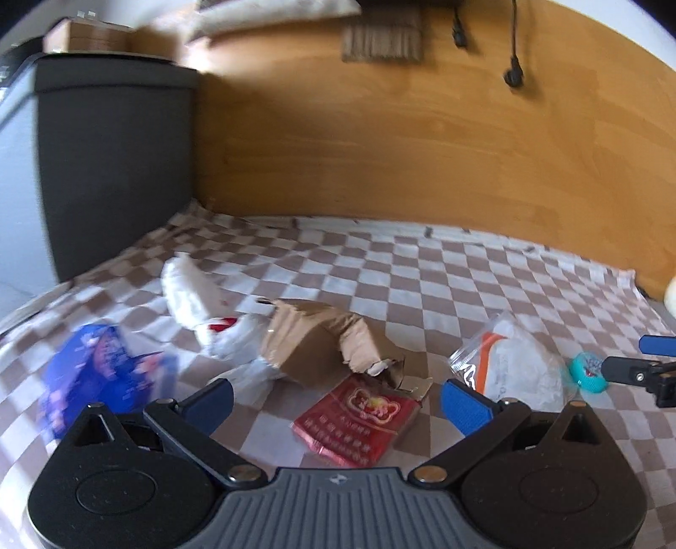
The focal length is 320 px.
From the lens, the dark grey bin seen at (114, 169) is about 361 millimetres away.
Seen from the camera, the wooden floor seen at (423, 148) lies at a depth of 466 millimetres.
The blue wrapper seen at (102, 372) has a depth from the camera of 165 millimetres.
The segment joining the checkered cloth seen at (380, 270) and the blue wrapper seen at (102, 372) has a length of 355 millimetres.
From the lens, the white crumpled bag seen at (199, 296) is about 248 millimetres away.
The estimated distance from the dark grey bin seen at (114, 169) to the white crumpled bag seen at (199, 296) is 325 millimetres.
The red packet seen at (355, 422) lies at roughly 181 millimetres from the camera.
